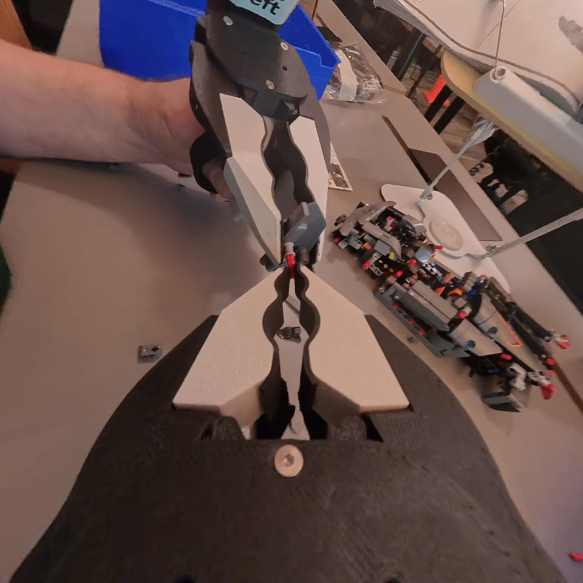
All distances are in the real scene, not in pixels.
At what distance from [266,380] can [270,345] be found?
0.046 feet

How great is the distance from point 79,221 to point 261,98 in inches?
7.58

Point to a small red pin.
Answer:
[291,261]

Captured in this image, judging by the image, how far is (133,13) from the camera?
25.7 cm

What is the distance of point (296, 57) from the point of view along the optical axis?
175 millimetres

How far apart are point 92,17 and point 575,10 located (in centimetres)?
62.3

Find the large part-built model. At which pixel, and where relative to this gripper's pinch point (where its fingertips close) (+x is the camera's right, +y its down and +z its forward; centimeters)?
(441, 284), offset (17.4, 0.6, 13.2)

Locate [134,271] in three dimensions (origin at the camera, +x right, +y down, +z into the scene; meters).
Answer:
(-0.138, -0.017, 0.215)

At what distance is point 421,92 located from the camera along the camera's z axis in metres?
3.18

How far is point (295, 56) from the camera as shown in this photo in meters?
0.17

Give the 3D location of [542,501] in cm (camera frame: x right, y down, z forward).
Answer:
(23.9, 20.0, 23.3)

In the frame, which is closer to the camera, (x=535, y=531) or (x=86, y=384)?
(x=86, y=384)

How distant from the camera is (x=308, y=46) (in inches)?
15.95

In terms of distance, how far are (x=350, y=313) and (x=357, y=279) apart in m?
0.21

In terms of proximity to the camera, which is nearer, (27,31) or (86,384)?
(86,384)

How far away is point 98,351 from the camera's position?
0.586ft

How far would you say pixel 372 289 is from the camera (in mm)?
296

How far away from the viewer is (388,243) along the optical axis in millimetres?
270

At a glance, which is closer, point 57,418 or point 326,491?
point 326,491
